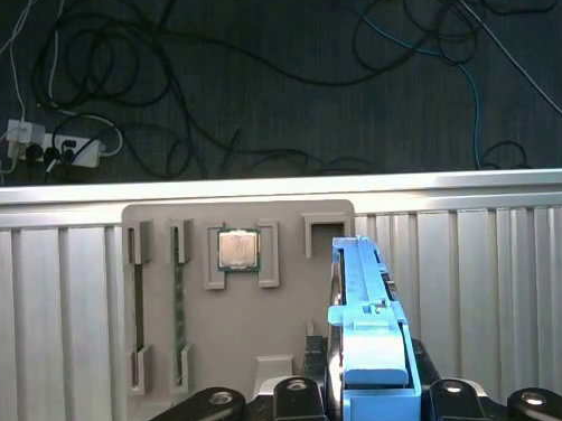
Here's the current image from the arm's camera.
Q: Which way, right or left, should the white power strip be shifted to be centred horizontally in the image?
A: right
Q: Taking the small square processor chip as the reference point, is the disk to the right or to the left in the picture?
A: right
Q: Toward the grey tray at (241, 351): does the disk go closer to the camera or farther from the camera?
A: farther
